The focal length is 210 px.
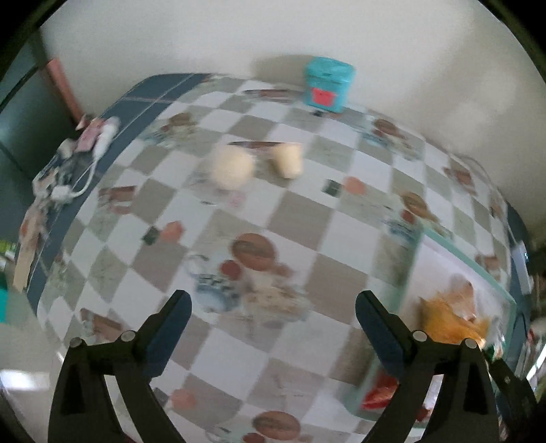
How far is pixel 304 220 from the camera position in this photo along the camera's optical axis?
244mm

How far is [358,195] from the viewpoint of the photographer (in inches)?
10.14

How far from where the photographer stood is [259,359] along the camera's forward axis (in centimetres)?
18.4

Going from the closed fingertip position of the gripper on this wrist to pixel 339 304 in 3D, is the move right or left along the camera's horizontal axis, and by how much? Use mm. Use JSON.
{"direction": "right", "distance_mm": 71}

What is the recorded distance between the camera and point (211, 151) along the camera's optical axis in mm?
288

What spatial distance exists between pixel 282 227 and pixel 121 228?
0.222 meters

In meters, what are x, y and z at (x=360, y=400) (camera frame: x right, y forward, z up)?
(0.086, 0.142, -0.161)

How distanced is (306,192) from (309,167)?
0.042m

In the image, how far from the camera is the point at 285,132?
304 mm

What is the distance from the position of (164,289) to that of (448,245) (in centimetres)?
35.6

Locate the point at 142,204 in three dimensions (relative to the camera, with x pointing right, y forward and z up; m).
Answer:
(-0.182, 0.253, 0.043)

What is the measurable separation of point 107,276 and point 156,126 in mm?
286

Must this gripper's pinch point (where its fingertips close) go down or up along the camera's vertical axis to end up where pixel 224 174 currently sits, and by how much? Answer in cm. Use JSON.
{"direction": "up", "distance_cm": 10.0}

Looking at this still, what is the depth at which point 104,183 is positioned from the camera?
10.67 inches

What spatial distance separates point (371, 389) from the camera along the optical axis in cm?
14.6

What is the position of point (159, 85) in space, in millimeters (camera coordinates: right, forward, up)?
(-308, 403, 408)

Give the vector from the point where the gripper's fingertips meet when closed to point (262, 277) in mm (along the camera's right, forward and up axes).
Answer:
(-10, 87, -10)

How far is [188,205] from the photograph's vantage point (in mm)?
252

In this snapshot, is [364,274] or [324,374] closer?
[324,374]

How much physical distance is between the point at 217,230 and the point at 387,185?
0.241 m

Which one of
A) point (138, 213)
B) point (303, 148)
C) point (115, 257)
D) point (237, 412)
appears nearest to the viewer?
point (237, 412)

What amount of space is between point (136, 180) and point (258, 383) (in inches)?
12.68

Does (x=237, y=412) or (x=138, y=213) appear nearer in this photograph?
(x=237, y=412)

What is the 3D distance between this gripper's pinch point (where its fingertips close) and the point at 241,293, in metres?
0.091

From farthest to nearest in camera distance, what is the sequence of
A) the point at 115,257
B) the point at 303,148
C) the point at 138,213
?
the point at 303,148 > the point at 138,213 > the point at 115,257

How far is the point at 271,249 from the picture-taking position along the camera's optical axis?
23.0 centimetres

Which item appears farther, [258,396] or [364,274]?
[364,274]
